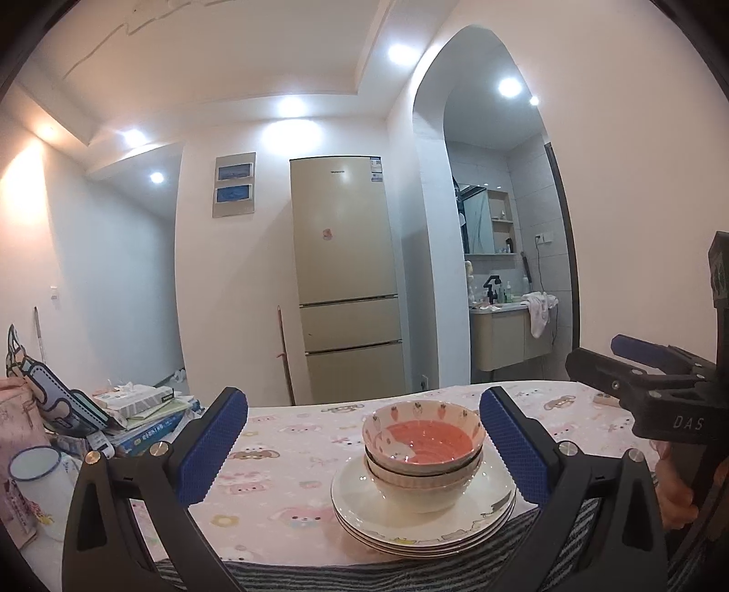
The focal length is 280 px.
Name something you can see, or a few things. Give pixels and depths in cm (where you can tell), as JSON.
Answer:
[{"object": "white mug", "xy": [38, 482]}, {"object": "worktop", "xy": [291, 460], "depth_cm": 38.1}]

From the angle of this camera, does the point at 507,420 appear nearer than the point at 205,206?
Yes

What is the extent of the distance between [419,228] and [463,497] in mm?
1632

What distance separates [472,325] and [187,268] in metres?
1.99

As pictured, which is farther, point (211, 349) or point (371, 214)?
point (211, 349)

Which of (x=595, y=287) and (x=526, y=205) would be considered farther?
(x=526, y=205)

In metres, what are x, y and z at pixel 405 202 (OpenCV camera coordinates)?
(0.289, -0.726, 1.836)

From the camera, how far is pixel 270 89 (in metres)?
1.44

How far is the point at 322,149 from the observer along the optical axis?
1.86 meters

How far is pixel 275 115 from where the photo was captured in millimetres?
1730

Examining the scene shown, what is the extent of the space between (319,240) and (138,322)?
260.3cm

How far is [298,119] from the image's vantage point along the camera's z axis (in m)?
1.80

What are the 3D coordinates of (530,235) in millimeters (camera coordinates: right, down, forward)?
(1463, -636, 2096)

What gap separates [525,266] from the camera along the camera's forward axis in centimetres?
220.1

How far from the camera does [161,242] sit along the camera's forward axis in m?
2.96

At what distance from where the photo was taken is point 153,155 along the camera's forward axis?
161.1 centimetres

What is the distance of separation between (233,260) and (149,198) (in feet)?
6.38

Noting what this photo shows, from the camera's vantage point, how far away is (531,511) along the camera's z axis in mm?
196
